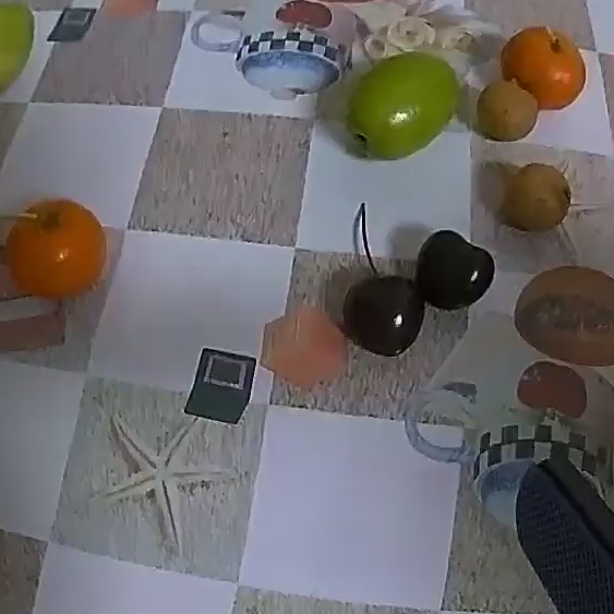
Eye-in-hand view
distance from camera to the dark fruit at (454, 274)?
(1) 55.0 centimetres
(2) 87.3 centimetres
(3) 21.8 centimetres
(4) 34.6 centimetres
3
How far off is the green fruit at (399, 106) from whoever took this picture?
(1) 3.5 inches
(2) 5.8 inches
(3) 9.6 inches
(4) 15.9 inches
3
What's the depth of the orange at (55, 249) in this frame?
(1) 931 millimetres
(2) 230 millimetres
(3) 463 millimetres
2
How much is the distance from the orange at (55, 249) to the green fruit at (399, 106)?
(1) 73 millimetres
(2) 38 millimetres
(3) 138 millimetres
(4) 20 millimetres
3
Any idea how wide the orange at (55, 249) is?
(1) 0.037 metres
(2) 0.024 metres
1
